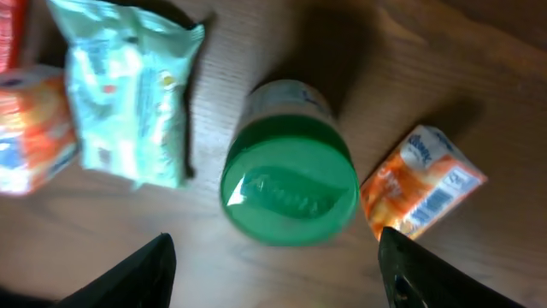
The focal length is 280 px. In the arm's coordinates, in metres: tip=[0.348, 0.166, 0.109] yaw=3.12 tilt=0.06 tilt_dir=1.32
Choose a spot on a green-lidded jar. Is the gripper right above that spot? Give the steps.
Green-lidded jar: pixel (289, 184)
Spot straight below the gripper: (272, 191)
Error right in the picture ≈ 0.008 m
Error up in the picture ≈ 0.004 m
Picture right, in the arm's axes = (cos(yaw), sin(yaw)) = (cos(3.12), sin(3.12)) = (-1.000, 0.022)
Picture up, in the arm's axes = (-sin(yaw), cos(yaw)) = (-0.022, -1.000)
Move = error right * picture right + error up * picture up = 0.008 * (-1.000, 0.022) + 0.004 * (-0.022, -1.000) = (-0.008, -0.004) m
New position = tip + move = (0.348, 0.166) + (-0.008, -0.004) = (0.340, 0.162) m
Length of the move = sqrt((-0.008)^2 + (-0.004)^2) = 0.009 m
Lined up (within 0.02 m)? 0.009 < 0.02, so yes
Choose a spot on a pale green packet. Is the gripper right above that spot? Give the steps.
Pale green packet: pixel (132, 51)
Spot straight below the gripper: (272, 191)
Error right in the picture ≈ -0.082 m
Error up in the picture ≈ 0.052 m
Picture right, in the arm's axes = (cos(yaw), sin(yaw)) = (cos(3.12), sin(3.12)) = (-1.000, 0.022)
Picture up, in the arm's axes = (-sin(yaw), cos(yaw)) = (-0.022, -1.000)
Move = error right * picture right + error up * picture up = -0.082 * (-1.000, 0.022) + 0.052 * (-0.022, -1.000) = (0.081, -0.054) m
New position = tip + move = (0.348, 0.166) + (0.081, -0.054) = (0.429, 0.112) m
Length of the move = sqrt(0.081^2 + (-0.054)^2) = 0.097 m
Lined up (within 0.02 m)? 0.097 >= 0.02, so no
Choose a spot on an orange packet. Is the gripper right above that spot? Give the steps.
Orange packet: pixel (426, 178)
Spot straight below the gripper: (272, 191)
Error right in the picture ≈ 0.092 m
Error up in the picture ≈ -0.016 m (measured in the arm's xy plane; from this camera angle, the point appears above the landing spot)
Picture right, in the arm's axes = (cos(yaw), sin(yaw)) = (cos(3.12), sin(3.12)) = (-1.000, 0.022)
Picture up, in the arm's axes = (-sin(yaw), cos(yaw)) = (-0.022, -1.000)
Move = error right * picture right + error up * picture up = 0.092 * (-1.000, 0.022) + (-0.016) * (-0.022, -1.000) = (-0.092, 0.018) m
New position = tip + move = (0.348, 0.166) + (-0.092, 0.018) = (0.256, 0.184) m
Length of the move = sqrt((-0.092)^2 + 0.018^2) = 0.094 m
Lined up (within 0.02 m)? 0.094 >= 0.02, so no
